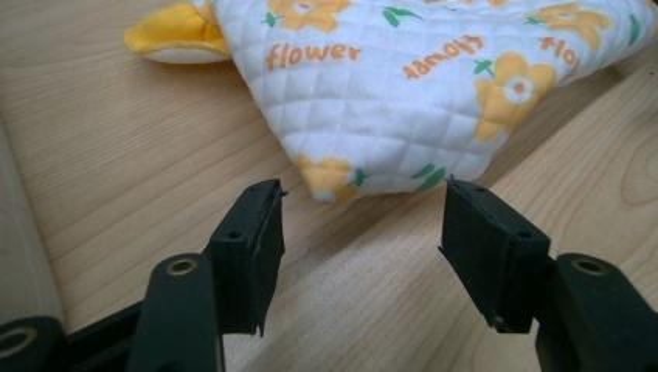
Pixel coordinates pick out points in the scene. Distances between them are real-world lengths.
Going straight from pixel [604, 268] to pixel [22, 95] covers 0.23 m.
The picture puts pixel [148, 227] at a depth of 0.13 m.
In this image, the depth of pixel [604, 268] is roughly 0.06 m.
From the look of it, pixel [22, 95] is 0.16 m from the camera.
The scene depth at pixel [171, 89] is 0.16 m.
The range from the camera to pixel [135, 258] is 0.12 m.
